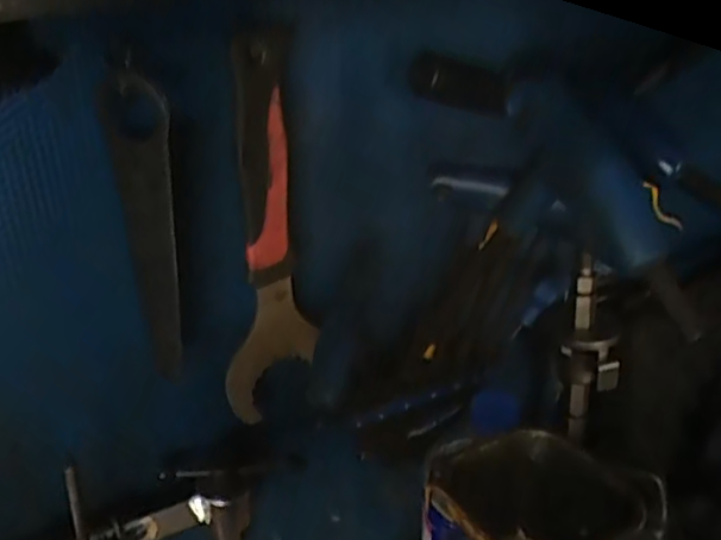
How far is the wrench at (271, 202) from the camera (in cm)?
44.2
